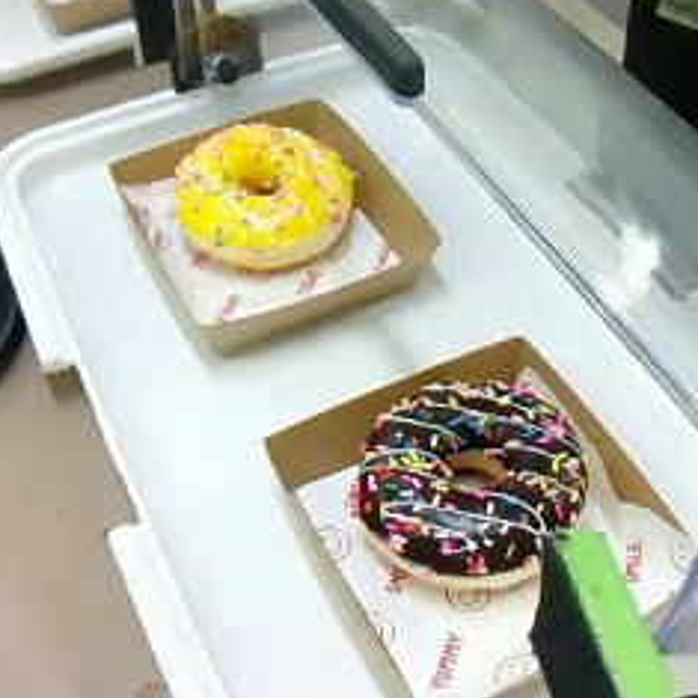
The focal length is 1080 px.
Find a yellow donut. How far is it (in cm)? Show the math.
Position in the image: (262, 191)
Endpoints: (176, 196), (351, 196)
Size in pixels = 351 - 176 = 175 px
Physical size ≈ 9.0 cm
Depth = focal length · physical size / size in pixels = 1080 · 9.0 / 175 = 55.5 cm
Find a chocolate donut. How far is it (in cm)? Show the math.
Position in the image: (473, 467)
Endpoints: (354, 482), (586, 482)
Size in pixels = 586 - 354 = 232 px
Physical size ≈ 9.4 cm
Depth = focal length · physical size / size in pixels = 1080 · 9.4 / 232 = 43.8 cm
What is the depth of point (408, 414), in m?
0.439
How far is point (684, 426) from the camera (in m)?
0.472
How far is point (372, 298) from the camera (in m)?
0.531
